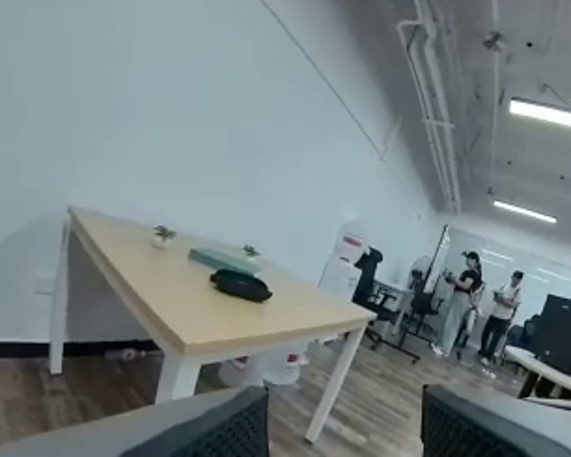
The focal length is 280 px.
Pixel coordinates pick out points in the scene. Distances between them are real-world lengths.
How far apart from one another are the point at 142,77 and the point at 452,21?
261.7 cm

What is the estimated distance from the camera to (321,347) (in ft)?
8.84

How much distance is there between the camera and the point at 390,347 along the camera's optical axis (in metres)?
3.33

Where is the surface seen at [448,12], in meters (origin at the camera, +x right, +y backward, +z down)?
(1.349, -1.920, -2.002)

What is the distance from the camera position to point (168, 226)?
1.54 metres

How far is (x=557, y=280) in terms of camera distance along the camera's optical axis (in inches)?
158.09

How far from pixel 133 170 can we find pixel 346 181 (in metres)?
1.95

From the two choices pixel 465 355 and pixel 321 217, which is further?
pixel 465 355

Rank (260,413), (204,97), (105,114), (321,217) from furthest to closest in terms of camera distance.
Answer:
(321,217), (204,97), (105,114), (260,413)

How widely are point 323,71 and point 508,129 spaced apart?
11.847 feet

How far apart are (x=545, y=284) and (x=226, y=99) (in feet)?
20.96

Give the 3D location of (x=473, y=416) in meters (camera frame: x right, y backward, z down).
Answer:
(0.048, -0.055, 0.051)

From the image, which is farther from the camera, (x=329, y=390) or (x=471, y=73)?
(x=471, y=73)

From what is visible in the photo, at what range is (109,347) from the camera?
4.569 ft

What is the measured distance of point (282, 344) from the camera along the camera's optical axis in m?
0.70

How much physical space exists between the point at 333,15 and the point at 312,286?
2031 millimetres

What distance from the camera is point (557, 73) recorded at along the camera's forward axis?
6.621ft

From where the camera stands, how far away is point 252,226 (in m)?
2.00

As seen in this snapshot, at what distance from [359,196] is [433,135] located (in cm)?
136.3

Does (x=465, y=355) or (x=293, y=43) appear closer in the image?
(x=293, y=43)

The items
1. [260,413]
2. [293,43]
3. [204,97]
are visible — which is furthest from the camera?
[293,43]

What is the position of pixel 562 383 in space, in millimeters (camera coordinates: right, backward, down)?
(1456, -924, 843)

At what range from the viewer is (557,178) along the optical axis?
3775 millimetres
